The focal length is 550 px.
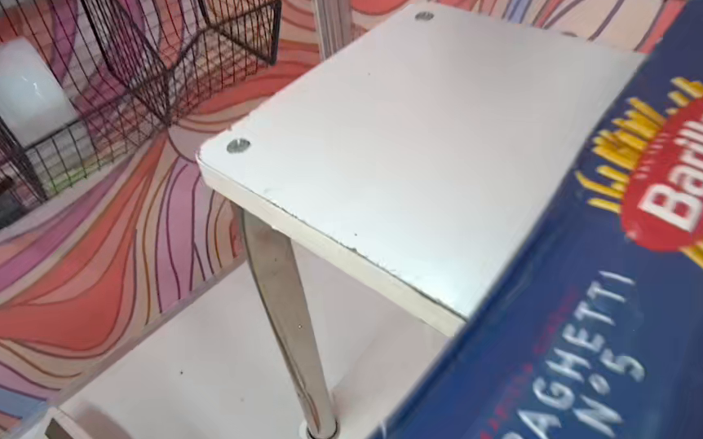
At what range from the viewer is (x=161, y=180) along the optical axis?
2.221 feet

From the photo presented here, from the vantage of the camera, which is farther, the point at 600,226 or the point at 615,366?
the point at 600,226

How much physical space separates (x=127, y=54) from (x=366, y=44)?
312 mm

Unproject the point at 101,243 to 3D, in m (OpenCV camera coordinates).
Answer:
(-0.298, 0.030, 0.651)

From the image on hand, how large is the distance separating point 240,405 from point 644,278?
0.502 meters

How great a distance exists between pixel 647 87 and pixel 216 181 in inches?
7.83

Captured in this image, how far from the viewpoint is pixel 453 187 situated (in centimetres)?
24.7

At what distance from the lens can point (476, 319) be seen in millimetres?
154

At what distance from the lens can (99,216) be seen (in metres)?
0.638

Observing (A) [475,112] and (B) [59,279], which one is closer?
(A) [475,112]

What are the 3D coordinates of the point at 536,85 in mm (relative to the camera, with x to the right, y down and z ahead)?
(97, -65, 298)

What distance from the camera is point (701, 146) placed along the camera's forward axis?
0.612ft

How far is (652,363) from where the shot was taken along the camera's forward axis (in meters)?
0.134

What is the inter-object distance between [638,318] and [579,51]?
0.692ft

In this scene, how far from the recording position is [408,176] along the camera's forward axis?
0.256 m

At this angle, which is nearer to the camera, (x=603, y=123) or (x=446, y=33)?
(x=603, y=123)

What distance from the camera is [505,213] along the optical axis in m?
0.230

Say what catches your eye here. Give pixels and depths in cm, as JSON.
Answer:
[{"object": "narrow blue spaghetti box", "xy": [634, 315], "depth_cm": 14.5}]
